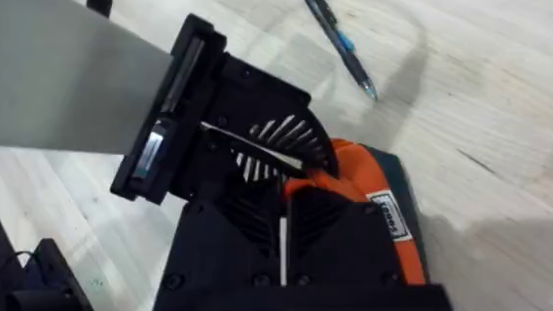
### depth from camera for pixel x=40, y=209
50.9 cm or so.

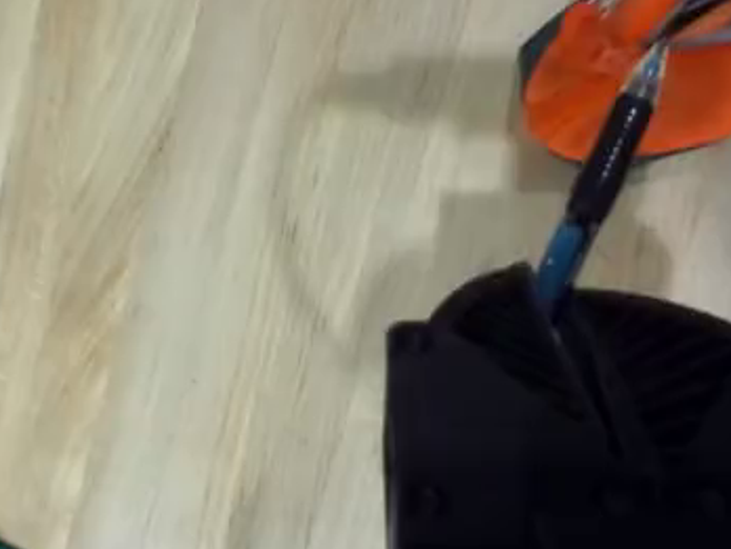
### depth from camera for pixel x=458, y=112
38.2 cm or so.

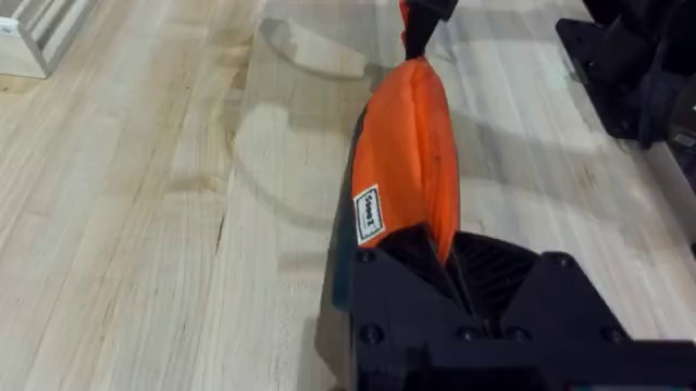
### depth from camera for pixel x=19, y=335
24.4 cm or so.

